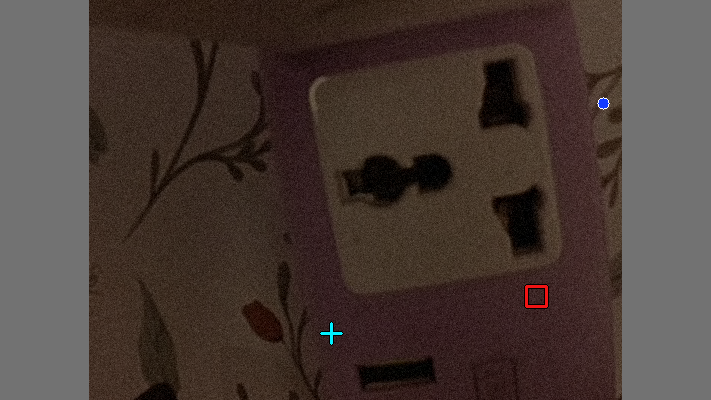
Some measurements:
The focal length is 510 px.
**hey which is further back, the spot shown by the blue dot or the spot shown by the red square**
The spot shown by the blue dot

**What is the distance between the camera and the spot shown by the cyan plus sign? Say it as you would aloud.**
Eighty millimetres

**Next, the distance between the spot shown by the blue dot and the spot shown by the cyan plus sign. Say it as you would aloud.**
Seventy millimetres

